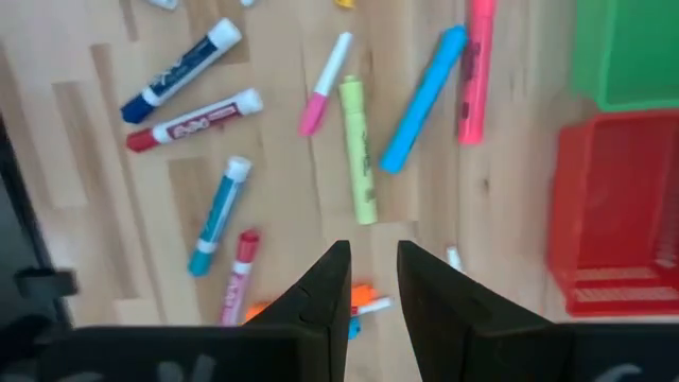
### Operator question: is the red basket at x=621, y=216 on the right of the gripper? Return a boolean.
true

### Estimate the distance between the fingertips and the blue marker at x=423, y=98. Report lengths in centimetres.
19 cm

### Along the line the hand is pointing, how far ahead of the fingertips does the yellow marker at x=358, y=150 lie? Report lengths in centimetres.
18 cm

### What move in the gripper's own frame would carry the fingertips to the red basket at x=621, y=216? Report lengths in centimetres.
right: 23 cm; down: 7 cm; forward: 17 cm

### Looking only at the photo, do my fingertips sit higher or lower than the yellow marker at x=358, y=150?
lower

